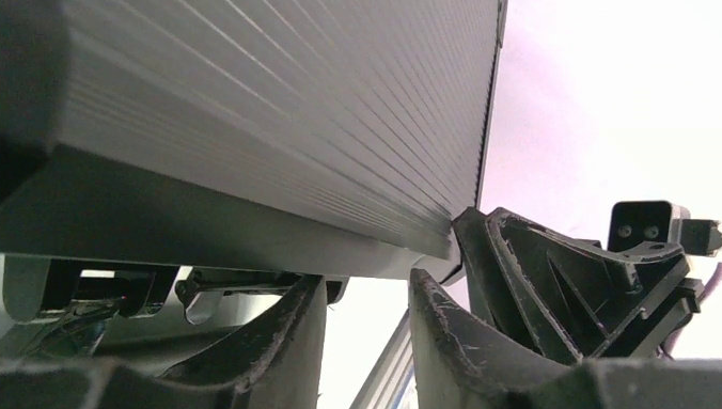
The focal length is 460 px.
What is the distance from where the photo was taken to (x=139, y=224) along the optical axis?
72mm

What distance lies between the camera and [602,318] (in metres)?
0.224

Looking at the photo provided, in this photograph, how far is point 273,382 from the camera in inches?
3.11

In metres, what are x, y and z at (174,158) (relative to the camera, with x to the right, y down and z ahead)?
(-0.028, -0.007, 0.070)

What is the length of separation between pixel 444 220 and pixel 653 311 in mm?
117

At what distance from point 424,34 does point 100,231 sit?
13.9cm

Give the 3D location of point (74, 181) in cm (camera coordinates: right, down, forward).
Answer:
(-3.6, -0.3, 5.8)

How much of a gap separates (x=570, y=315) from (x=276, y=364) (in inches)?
7.21

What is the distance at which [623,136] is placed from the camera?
0.425m

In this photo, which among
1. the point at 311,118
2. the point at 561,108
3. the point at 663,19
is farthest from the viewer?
the point at 561,108

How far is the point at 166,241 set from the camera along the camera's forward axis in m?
0.079

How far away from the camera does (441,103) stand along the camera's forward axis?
0.656ft

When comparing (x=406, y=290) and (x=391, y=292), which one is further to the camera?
(x=406, y=290)

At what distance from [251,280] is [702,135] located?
42.1 centimetres

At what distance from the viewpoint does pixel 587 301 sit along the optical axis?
22.7 cm

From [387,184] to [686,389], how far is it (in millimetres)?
122

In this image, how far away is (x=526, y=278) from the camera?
202mm

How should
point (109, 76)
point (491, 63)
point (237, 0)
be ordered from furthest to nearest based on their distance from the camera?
point (491, 63)
point (237, 0)
point (109, 76)

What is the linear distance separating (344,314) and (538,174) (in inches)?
10.12

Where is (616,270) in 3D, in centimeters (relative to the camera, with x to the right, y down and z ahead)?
(13.0, 3.4, 22.8)

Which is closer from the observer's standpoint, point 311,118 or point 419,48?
point 311,118

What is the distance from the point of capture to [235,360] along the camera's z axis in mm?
75

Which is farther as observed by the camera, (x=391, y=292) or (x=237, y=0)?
(x=391, y=292)
